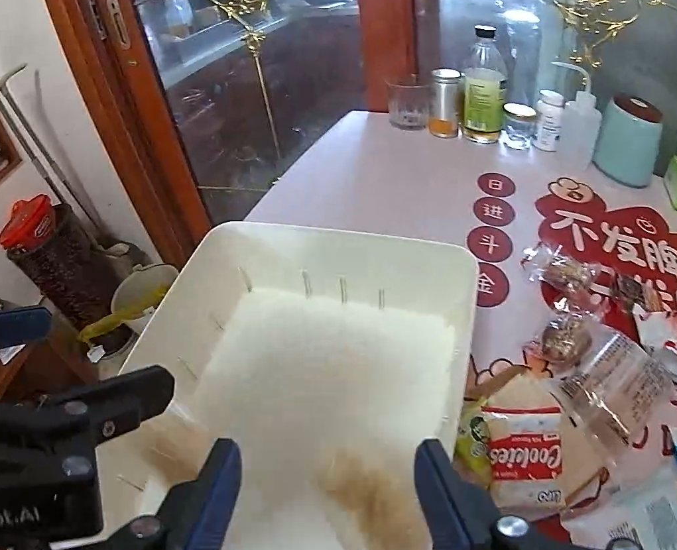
- In terms of depth, which comes first from the camera: the point at <626, 147> or the point at <581, 444>?
- the point at <581, 444>
- Which is at less depth: the point at <319, 525> or the point at <390, 26>?
- the point at <319, 525>
- Depth estimate for the point at <461, 421>, please. A rough figure will do.
- 29 cm
- What distance is there between the point at <390, 26> and the point at <461, 421>? A rough figure will do.
- 64 cm
- Please report the distance between the lens and the point at <74, 75>. A rough figure will do.
- 84 cm
